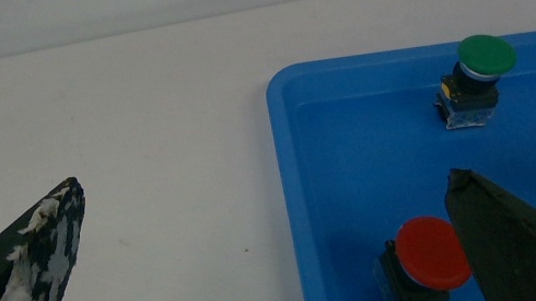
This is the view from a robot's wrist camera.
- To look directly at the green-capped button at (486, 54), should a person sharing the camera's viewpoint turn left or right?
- right
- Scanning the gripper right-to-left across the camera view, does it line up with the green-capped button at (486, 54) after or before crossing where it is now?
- before
